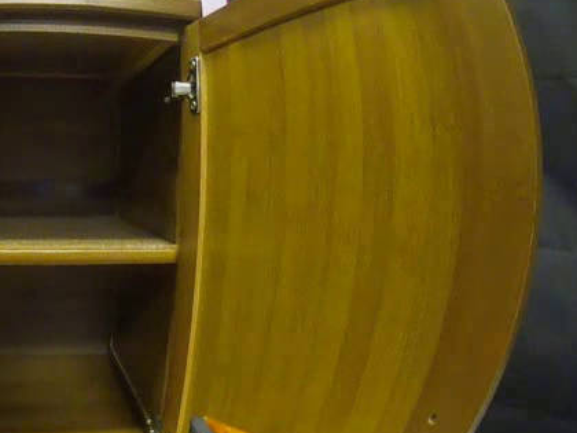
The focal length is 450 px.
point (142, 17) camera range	333 mm
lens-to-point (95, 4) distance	298 mm
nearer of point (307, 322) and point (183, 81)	Point (307, 322)
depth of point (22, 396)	485 mm
